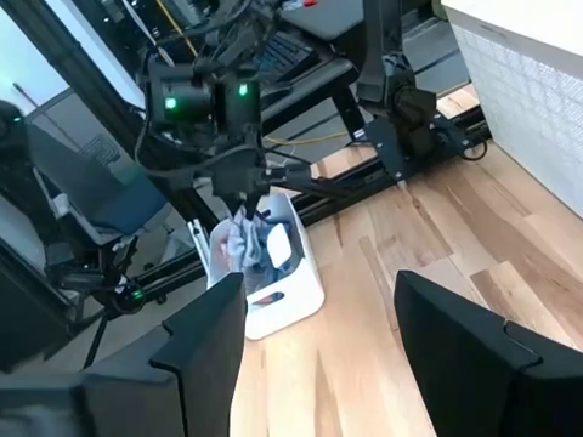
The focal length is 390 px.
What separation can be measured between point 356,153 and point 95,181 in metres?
2.02

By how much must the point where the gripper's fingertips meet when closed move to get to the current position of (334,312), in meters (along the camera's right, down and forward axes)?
(0.045, 0.101, 0.390)

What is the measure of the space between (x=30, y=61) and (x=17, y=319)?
190.8 cm

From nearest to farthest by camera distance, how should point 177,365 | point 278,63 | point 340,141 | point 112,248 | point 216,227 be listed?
1. point 177,365
2. point 216,227
3. point 340,141
4. point 278,63
5. point 112,248

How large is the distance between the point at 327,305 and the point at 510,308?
21.2 cm

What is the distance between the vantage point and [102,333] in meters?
2.38

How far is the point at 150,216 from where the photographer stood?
2.16 m

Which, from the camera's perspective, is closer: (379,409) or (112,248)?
(379,409)

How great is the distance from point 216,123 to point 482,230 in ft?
1.15

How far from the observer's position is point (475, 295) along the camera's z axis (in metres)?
0.42

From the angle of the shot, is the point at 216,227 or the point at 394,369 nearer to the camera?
the point at 394,369

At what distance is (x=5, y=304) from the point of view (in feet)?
7.60

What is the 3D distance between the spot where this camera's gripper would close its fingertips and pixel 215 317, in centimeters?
4.1

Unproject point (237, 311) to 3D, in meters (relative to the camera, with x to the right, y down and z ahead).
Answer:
(-0.012, 0.021, 0.090)

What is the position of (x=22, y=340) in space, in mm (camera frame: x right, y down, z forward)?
(-1707, 774, 2461)

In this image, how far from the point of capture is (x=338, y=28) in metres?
0.95

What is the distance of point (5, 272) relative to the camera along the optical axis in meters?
2.23

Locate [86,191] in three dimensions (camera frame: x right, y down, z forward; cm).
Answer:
(-115.2, -15.4, 219.7)

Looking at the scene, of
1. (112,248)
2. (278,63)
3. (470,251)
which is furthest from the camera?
(112,248)

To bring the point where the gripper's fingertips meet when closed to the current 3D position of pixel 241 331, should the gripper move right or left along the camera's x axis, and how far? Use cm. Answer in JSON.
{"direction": "left", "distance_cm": 2.2}

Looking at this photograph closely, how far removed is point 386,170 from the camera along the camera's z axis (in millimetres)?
626

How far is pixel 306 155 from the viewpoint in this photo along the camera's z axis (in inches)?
33.55

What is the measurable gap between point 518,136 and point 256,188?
325 mm

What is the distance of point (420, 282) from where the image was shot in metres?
0.10

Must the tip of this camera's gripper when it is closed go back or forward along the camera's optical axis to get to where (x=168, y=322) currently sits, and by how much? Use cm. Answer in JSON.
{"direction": "back", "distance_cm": 3.4}

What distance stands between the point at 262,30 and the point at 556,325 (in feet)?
1.39
